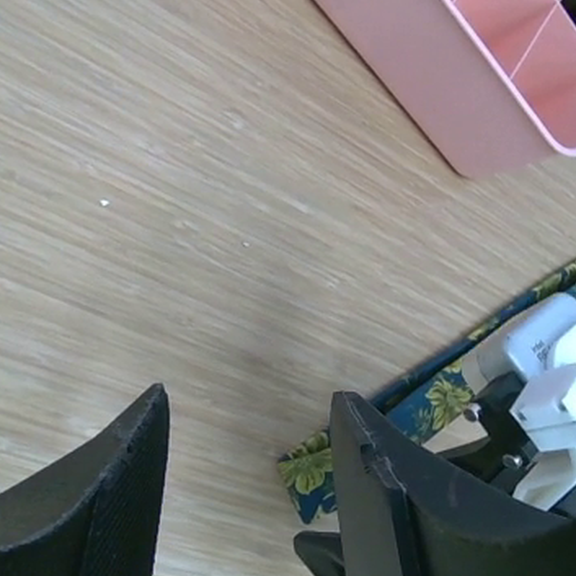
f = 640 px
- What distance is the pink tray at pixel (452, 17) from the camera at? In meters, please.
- around 0.357 m
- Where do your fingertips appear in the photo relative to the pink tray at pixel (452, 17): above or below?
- below
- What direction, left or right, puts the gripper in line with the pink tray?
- right
